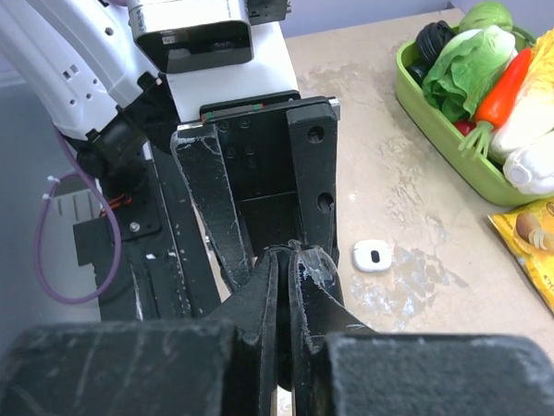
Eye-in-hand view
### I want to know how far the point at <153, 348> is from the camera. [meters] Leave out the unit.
0.033

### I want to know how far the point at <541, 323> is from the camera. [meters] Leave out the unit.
0.487

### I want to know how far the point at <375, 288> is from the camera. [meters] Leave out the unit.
0.501

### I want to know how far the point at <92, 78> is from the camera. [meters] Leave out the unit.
0.393

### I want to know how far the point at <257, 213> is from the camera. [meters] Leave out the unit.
0.200

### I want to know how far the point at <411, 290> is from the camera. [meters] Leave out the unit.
0.502

